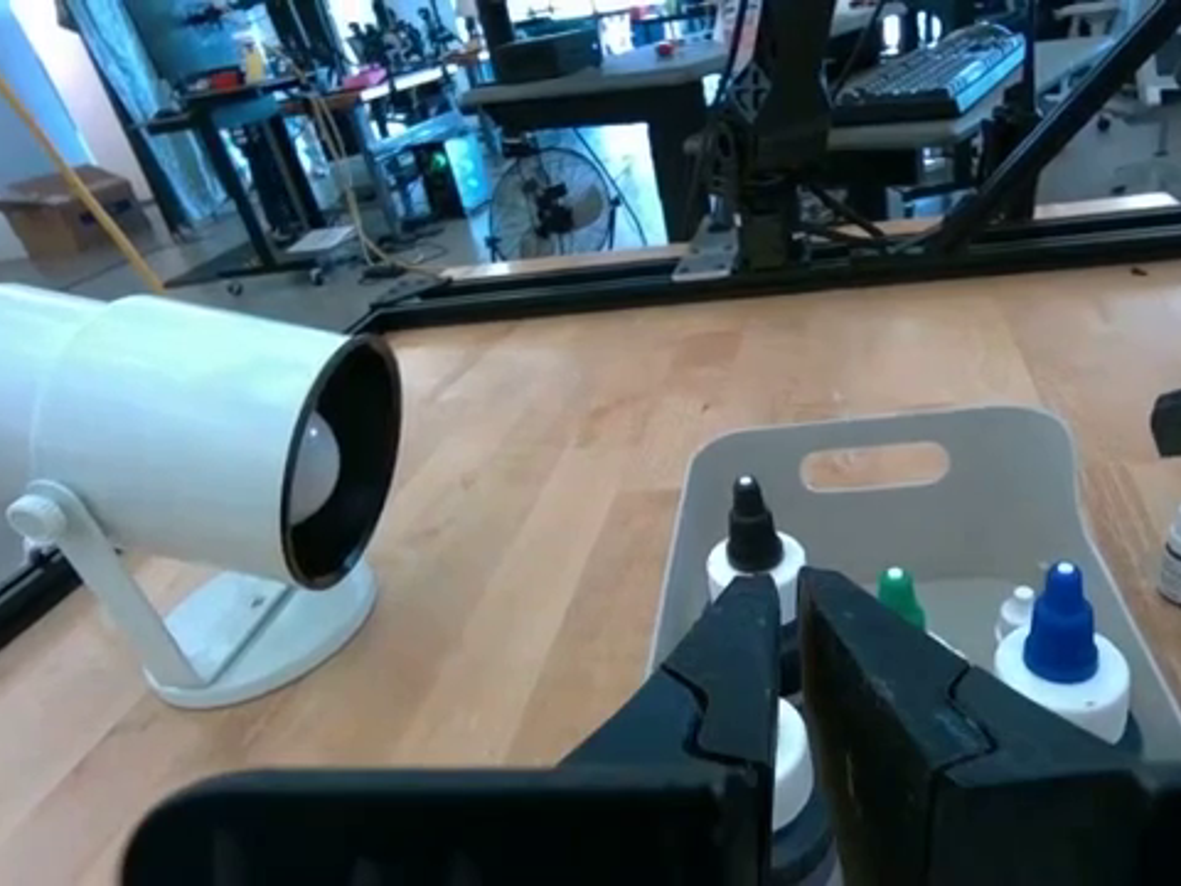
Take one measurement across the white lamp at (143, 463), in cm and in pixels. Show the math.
True size ≈ 13.1 cm
Endpoints: (119, 627), (168, 300)
Apparent size = √((168 − 119)² + (627 − 300)²) = 331 px
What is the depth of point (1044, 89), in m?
0.685
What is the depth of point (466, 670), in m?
0.342
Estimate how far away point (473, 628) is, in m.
0.364
